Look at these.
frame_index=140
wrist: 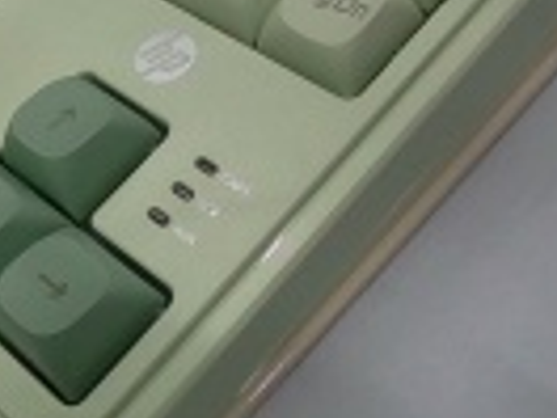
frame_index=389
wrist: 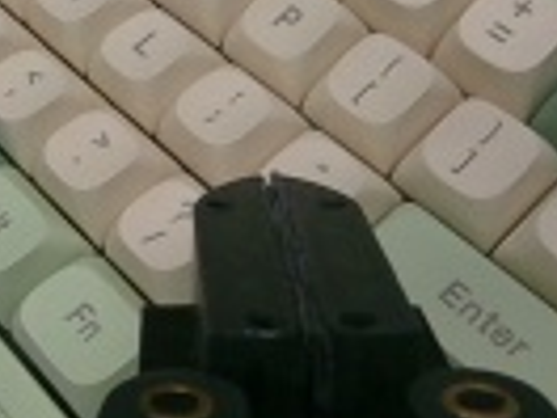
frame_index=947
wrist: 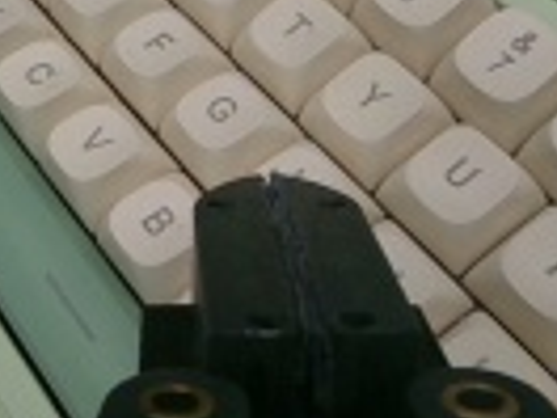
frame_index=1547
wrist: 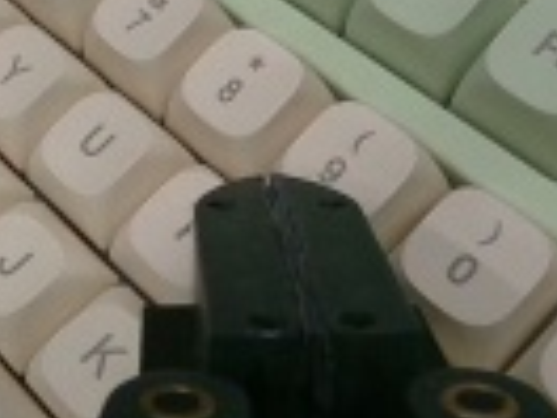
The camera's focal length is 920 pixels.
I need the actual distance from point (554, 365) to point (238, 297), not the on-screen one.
around 4.2 centimeters
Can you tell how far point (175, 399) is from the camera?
around 6.7 centimeters
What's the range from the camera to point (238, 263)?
around 8.1 centimeters
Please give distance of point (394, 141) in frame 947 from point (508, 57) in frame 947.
around 2.1 centimeters
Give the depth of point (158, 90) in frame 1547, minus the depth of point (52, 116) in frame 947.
-2.3 centimeters
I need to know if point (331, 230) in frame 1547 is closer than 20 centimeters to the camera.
yes
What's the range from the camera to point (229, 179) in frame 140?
around 12.8 centimeters
